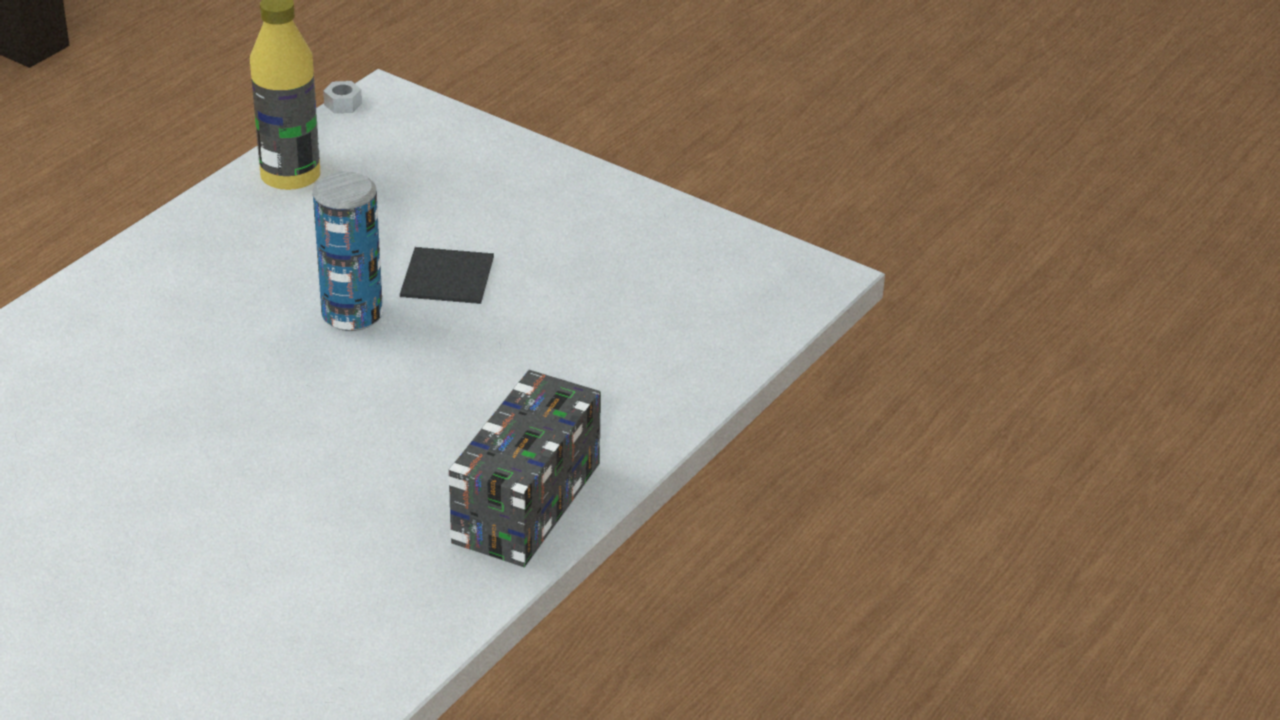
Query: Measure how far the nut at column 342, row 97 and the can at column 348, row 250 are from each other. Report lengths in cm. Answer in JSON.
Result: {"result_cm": 37}
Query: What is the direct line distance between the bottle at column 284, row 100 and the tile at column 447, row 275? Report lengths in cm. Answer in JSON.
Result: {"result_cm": 23}
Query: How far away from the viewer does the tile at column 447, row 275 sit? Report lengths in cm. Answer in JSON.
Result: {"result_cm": 206}
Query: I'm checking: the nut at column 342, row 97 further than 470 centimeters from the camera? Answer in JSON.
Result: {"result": false}
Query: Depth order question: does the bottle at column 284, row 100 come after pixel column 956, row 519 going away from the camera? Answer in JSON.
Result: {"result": false}
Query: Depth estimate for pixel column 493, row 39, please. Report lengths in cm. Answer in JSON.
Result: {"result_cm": 393}
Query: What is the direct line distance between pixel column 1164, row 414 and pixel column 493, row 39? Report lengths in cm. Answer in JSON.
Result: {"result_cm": 137}
